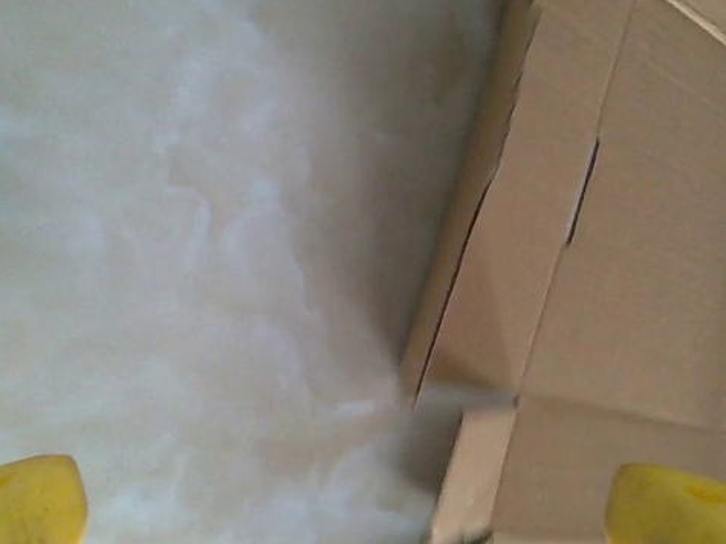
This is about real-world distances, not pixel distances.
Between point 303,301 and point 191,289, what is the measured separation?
0.101 feet

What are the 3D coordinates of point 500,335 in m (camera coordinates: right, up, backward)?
(0.044, -0.020, -0.196)

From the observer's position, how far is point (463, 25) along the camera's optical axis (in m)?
0.175

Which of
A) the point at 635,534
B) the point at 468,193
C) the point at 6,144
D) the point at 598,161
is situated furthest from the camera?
the point at 598,161

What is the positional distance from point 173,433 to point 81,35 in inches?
3.73

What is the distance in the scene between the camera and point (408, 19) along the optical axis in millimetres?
165

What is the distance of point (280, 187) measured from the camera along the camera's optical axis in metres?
0.154

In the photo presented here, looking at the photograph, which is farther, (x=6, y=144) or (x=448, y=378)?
(x=448, y=378)

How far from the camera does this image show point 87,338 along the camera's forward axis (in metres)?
0.135

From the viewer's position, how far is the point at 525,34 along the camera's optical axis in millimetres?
182

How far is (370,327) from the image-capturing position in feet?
0.577

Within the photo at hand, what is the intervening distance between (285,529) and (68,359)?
0.080 meters

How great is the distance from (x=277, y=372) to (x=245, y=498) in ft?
0.119

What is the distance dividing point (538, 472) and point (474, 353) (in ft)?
0.198

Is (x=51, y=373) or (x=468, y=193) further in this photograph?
(x=468, y=193)

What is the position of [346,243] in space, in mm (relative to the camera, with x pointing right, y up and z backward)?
(-5, 8, -166)

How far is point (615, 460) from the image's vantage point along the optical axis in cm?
24.0

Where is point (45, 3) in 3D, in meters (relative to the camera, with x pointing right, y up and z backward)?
(-0.065, 0.055, -0.120)

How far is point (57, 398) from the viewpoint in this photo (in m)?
0.134

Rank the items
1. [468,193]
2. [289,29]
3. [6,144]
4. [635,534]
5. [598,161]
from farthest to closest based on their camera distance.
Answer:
[598,161] → [468,193] → [289,29] → [6,144] → [635,534]

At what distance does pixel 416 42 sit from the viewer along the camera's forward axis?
16.7 centimetres

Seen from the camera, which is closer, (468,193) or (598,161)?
(468,193)
